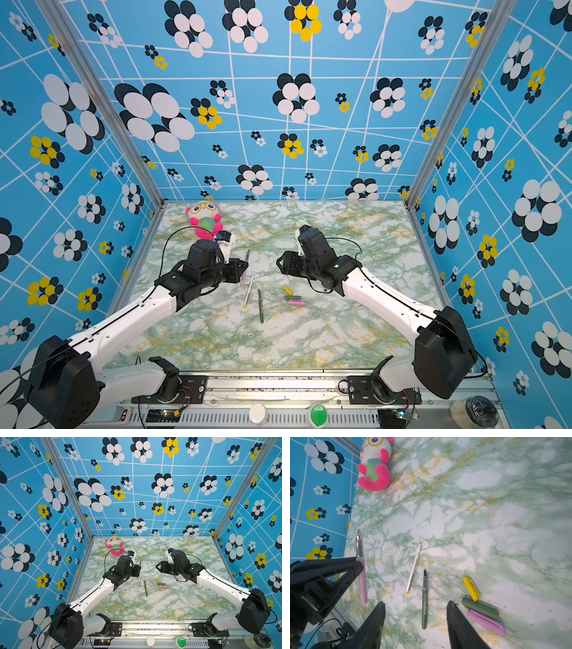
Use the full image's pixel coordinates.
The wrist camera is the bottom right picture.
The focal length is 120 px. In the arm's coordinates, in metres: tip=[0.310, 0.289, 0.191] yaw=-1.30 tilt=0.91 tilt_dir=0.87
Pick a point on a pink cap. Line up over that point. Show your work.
Pink cap: pixel (485, 622)
Where the gripper would land: (414, 607)
Gap right in the picture ≈ 0.048 m
Gap up in the picture ≈ -0.002 m
Picture right, in the arm's axes = (cos(yaw), sin(yaw)) = (cos(-1.30), sin(-1.30)) = (0.267, -0.964)
Picture up, in the arm's axes = (-sin(yaw), cos(yaw)) = (0.964, 0.267)
Move = gap right · picture right + gap up · picture up = 0.048 · (0.267, -0.964) + (-0.002) · (0.964, 0.267) = (0.011, -0.047) m
Goal = tip + move = (0.310, 0.289) + (0.011, -0.047) = (0.321, 0.242) m
Distance to move = √(0.011² + (-0.047)²) = 0.048 m
Lined up before moving (within 0.02 m)? 0.048 ≥ 0.02, so no
